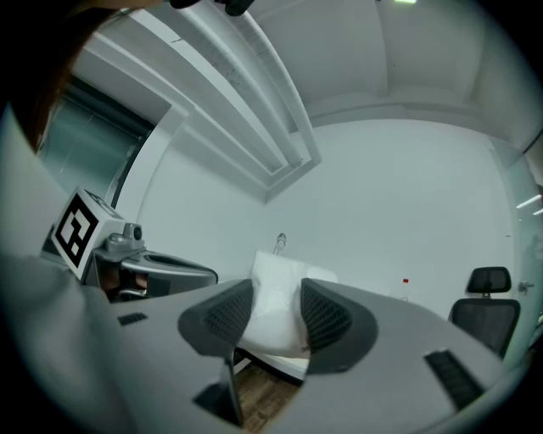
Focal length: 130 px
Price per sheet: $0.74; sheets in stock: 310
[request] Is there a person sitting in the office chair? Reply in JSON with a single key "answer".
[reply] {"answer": "no"}
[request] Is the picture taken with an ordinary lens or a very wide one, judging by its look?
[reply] It looks like a very wide fisheye lens, since the view is strongly curved and the corners are dark.
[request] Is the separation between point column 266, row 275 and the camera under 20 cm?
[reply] yes
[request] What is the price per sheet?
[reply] The price per sheet is $0.74.
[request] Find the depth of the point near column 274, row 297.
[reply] Approximately 10.8 cm.
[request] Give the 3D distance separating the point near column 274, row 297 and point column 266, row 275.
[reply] Roughly 2.1 cm in a straight line.
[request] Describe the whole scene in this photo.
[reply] A wide-angle view shows a gripper with dark ribbed fingers in a room with white walls and a pale ceiling. Something white is between or just beyond the fingers, and a dark office chair stands at the right. On the left are a window and a cube with a black-and-white square marker on it.
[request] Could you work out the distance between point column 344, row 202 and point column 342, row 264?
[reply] roughly 45.2 cm
